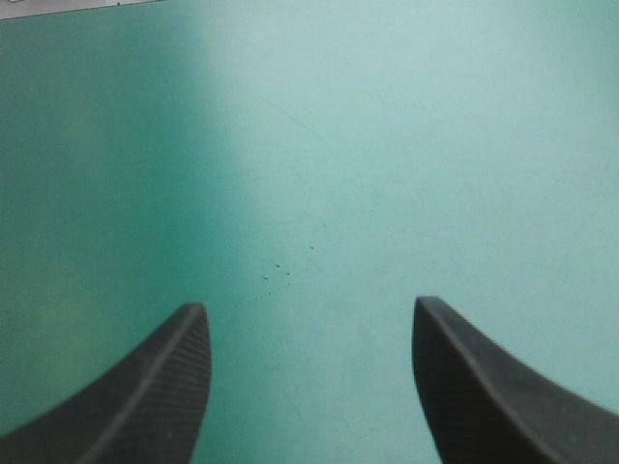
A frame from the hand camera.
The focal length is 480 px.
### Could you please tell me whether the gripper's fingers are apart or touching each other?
They are apart.

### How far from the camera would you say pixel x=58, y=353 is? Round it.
around 30 centimeters

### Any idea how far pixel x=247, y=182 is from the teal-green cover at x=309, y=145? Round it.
around 7 centimeters

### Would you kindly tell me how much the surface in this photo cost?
The photo can't show its price.

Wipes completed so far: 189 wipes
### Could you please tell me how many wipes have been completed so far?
189 wipes

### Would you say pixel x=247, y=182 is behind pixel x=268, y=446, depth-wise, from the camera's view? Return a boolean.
true

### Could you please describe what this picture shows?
A mostly empty, pale teal-green surface with a few tiny dark specks near the middle, seen between two blurry dark gripper fingers at the bottom.

